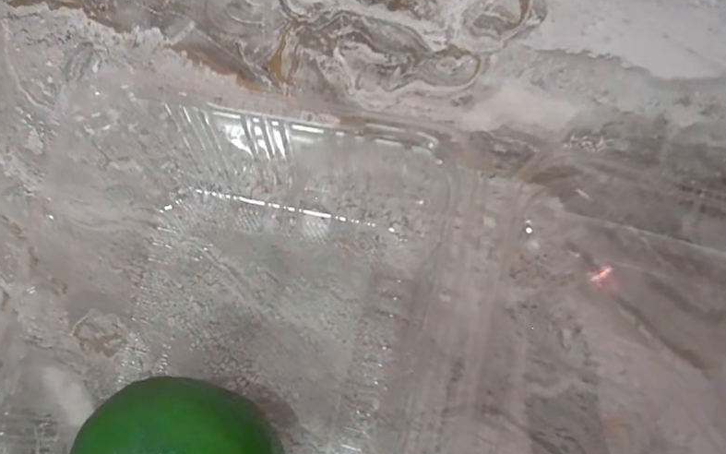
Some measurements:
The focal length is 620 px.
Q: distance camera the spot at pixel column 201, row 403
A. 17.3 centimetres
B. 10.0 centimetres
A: A. 17.3 centimetres
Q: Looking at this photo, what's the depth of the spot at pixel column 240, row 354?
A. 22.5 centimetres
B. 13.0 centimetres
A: A. 22.5 centimetres
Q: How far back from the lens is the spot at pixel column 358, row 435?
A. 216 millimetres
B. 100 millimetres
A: A. 216 millimetres
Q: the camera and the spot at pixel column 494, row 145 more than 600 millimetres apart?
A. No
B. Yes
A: A. No
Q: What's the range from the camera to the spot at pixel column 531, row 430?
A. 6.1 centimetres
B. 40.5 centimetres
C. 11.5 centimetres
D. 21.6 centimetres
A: D. 21.6 centimetres
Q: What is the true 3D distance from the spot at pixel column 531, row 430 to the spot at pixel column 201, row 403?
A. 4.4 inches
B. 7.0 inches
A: A. 4.4 inches
